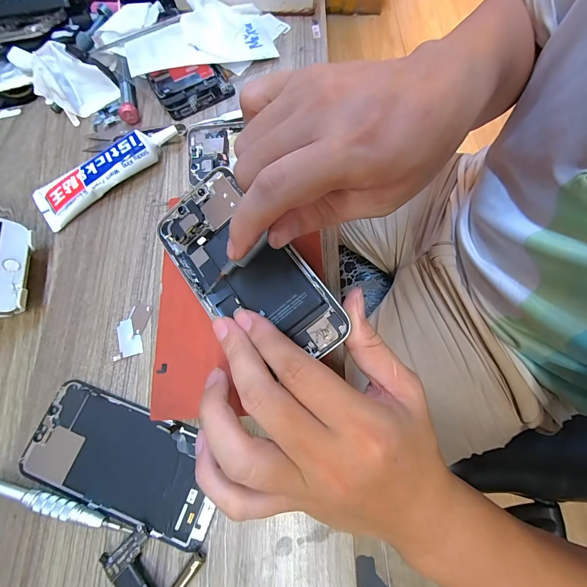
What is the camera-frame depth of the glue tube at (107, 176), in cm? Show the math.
Opposite edges: (41, 214), (184, 125)
True size parallel to the image plane ≈ 15.3 cm
Size in pixels = √((184 - 41)² + (214 - 125)²) = 168 px
Focal length ≈ 300 px
Distance = focal length × true size / size in pixels = 300 × 15.3 / 168 = 27.3 cm
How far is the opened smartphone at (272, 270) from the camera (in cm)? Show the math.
Opposite edges: (186, 194), (321, 358)
True size parallel to the image plane ≈ 14.0 cm
Size in pixels = √((321 - 186)² + (358 - 194)²) = 212 px
Distance = focal length × true size / size in pixels = 300 × 14.0 / 212 = 19.8 cm
